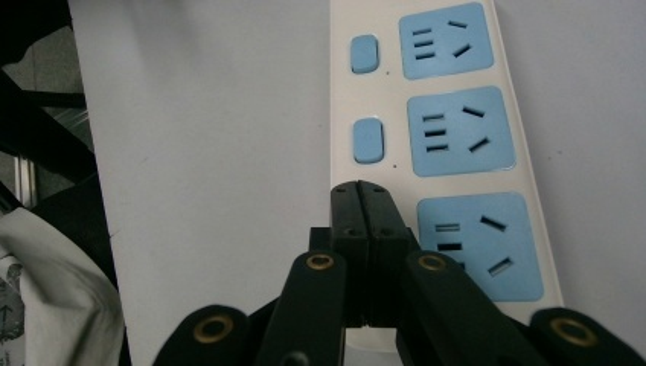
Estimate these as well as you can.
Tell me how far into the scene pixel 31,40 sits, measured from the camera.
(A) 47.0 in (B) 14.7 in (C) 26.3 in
(A)
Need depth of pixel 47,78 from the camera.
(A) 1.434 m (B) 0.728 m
(A)
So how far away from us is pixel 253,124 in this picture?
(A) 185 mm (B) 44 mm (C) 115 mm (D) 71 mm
(A)
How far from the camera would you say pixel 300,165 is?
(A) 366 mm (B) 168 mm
(B)
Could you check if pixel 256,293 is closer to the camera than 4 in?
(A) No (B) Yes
(A)
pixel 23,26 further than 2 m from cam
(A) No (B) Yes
(A)
